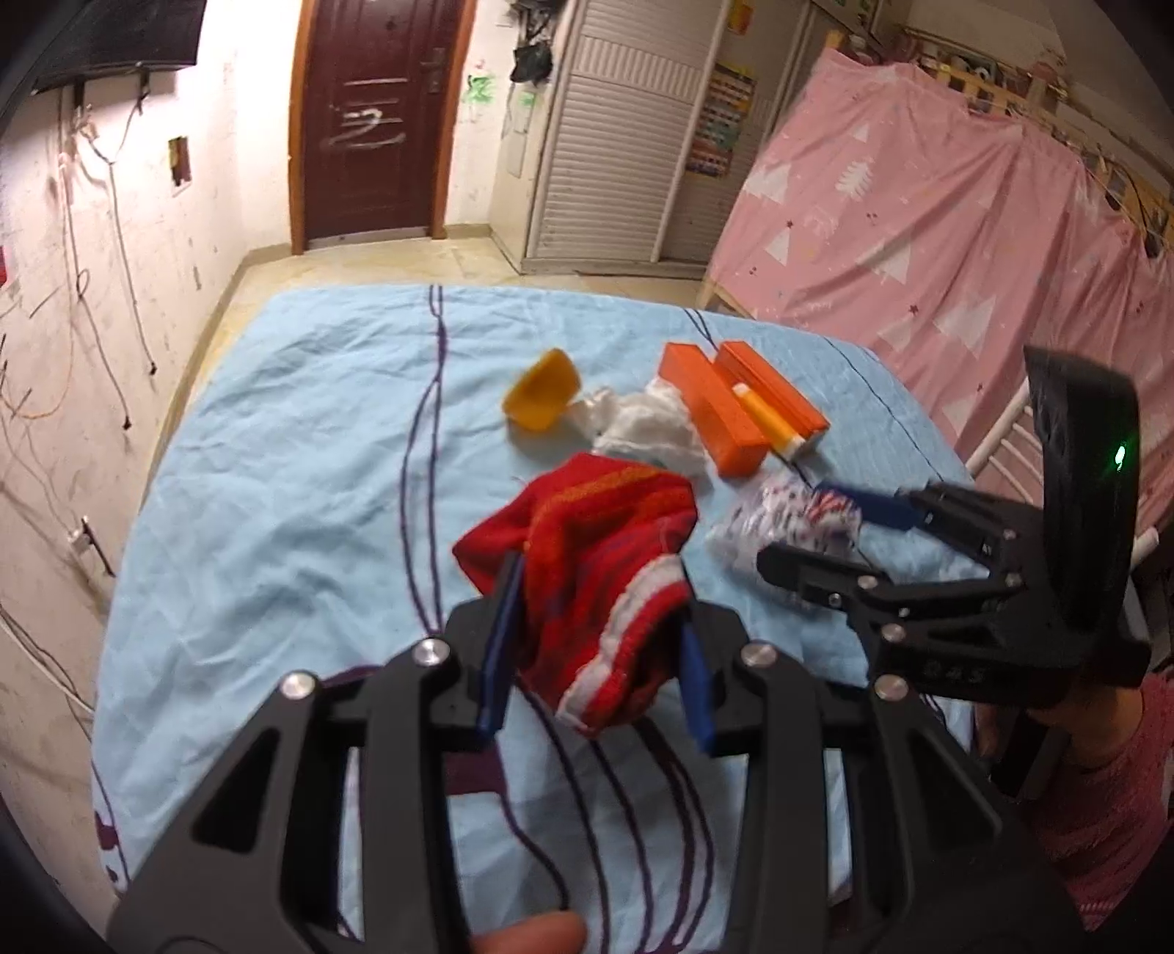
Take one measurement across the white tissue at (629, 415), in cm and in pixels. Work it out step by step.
True span ~ 5.9 cm
Endpoints: (576, 402), (697, 433)
Apparent span = sqrt((697 - 576)**2 + (433 - 402)**2) = 125 px
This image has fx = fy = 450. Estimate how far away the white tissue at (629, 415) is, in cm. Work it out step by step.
Distance = focal length * true span / apparent span = 450 * 5.9 / 125 = 21.2 cm
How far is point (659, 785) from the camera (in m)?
0.117
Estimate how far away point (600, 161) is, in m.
1.754
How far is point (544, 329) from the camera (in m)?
0.290
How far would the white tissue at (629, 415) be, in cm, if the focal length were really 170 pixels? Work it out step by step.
Distance = focal length * true span / apparent span = 170 * 5.9 / 125 = 8.0 cm
